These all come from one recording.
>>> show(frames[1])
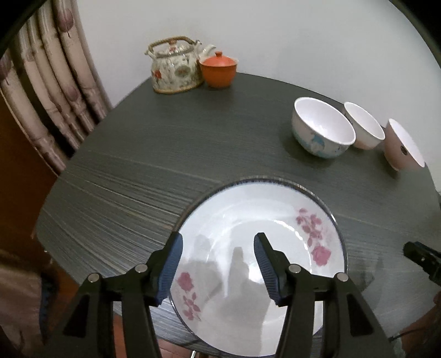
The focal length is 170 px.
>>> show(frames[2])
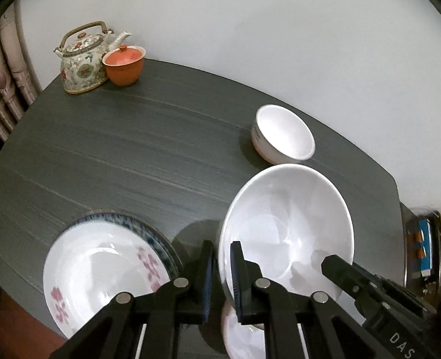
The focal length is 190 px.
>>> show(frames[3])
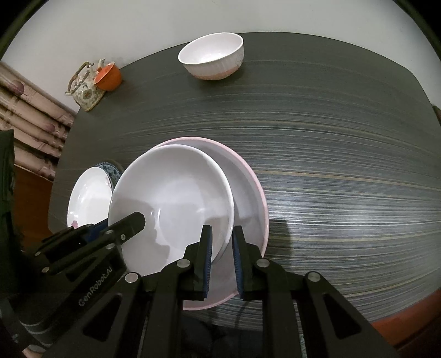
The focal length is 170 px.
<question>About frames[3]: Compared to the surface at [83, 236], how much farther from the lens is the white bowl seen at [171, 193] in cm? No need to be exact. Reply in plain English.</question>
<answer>Around 6 cm, I think.</answer>
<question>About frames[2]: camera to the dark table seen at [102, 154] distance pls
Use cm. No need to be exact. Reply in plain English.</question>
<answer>Somewhere near 25 cm.</answer>
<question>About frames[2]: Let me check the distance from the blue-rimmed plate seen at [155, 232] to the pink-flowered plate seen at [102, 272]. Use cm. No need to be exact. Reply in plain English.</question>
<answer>Somewhere around 9 cm.</answer>
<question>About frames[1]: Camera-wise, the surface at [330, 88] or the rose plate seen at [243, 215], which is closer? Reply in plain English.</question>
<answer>The rose plate seen at [243, 215] is in front.</answer>
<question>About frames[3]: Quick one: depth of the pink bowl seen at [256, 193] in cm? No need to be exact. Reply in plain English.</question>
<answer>That's 13 cm.</answer>
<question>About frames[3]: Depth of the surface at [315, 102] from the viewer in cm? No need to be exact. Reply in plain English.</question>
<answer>That's 20 cm.</answer>
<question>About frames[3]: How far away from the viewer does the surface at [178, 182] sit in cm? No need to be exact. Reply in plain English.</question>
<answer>Somewhere near 17 cm.</answer>
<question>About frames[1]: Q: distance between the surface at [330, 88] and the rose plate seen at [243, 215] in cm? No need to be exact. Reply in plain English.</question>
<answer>roughly 45 cm</answer>
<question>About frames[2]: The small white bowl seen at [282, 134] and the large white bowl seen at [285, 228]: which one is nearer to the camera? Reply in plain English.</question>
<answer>The large white bowl sits closer.</answer>
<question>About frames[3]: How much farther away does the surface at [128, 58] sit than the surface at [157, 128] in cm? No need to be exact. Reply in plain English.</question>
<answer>By about 10 cm.</answer>
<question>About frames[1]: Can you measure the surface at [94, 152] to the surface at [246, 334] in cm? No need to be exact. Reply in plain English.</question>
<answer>I'd say 36 cm.</answer>
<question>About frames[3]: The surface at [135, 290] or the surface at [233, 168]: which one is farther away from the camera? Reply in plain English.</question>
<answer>The surface at [233, 168], it's more distant.</answer>
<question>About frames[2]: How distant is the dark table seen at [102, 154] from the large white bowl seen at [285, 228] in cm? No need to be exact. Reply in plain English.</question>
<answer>That's roughly 27 cm.</answer>
